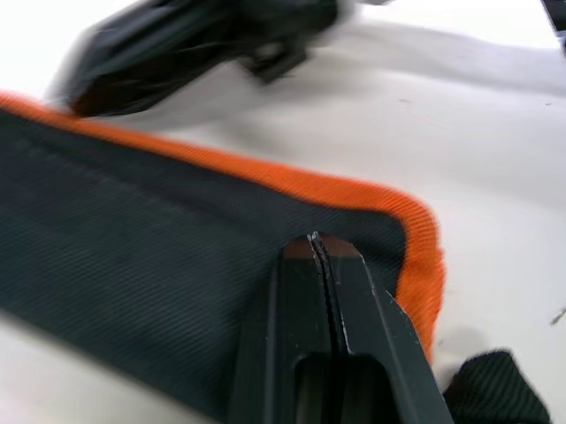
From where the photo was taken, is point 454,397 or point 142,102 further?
point 142,102

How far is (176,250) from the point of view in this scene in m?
0.09

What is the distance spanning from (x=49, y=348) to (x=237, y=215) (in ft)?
0.19

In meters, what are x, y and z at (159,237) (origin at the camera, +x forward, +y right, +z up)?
(0.096, -0.034, -0.007)

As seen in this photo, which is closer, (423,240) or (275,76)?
(423,240)

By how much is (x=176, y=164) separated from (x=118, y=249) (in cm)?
3.8

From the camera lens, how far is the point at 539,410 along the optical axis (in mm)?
78

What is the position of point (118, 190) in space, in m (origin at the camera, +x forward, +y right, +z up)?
(0.107, -0.051, 0.006)

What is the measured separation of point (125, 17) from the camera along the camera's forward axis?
4.93 inches

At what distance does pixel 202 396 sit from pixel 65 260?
50 millimetres

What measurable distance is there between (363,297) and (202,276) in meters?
0.04

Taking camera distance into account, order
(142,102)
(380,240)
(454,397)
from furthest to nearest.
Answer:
(142,102) > (380,240) > (454,397)

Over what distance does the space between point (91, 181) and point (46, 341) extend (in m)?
0.05

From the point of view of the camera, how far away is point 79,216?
99mm

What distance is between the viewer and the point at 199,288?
8.7 centimetres

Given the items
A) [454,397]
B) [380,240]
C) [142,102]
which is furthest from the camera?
[142,102]

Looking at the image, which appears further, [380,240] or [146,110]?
[146,110]

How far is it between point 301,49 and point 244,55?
2.6 centimetres

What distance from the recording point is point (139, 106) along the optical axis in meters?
0.14

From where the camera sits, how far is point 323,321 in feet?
0.20

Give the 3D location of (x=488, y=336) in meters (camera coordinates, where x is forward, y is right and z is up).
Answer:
(0.100, 0.061, -0.037)

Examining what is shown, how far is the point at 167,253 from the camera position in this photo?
0.09 m

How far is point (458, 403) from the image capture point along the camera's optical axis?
77 millimetres
